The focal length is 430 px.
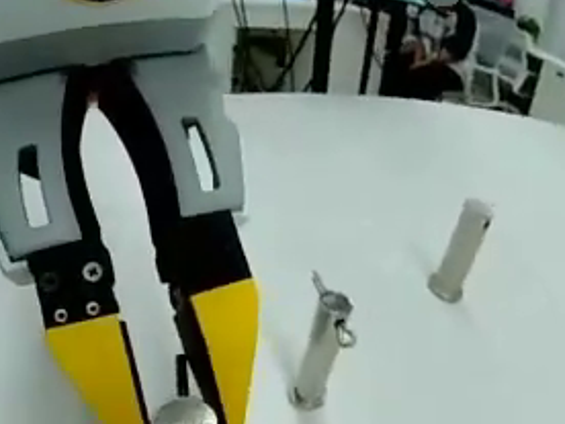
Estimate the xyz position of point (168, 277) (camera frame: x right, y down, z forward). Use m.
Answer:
(-0.033, 0.019, 0.123)

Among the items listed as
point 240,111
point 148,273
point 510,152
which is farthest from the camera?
point 510,152

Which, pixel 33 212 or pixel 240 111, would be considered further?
pixel 240 111

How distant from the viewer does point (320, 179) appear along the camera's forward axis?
1.245 ft

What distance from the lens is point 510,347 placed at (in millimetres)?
240

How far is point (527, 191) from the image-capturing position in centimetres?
44.7

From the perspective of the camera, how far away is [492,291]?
0.283m

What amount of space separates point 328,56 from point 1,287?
2.489 ft

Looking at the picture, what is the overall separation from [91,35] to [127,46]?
0.048 feet

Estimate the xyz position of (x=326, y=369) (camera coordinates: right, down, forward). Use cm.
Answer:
(2.0, 6.5, 17.5)

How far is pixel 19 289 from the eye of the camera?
22.9 centimetres

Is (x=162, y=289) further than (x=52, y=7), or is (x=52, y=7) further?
(x=162, y=289)

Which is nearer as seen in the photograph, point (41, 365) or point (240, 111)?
point (41, 365)

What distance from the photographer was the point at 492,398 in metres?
0.206

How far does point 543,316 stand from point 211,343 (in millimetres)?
264

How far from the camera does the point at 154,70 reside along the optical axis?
0.136m

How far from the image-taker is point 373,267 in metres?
0.285

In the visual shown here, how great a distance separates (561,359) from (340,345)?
0.634 ft

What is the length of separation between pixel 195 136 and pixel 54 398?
0.140 metres

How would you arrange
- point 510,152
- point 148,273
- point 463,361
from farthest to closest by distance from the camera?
point 510,152
point 148,273
point 463,361

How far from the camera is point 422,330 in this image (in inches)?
9.51

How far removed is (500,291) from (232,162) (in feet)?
0.780

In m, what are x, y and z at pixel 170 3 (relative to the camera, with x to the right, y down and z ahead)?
(-0.028, -0.061, 0.111)
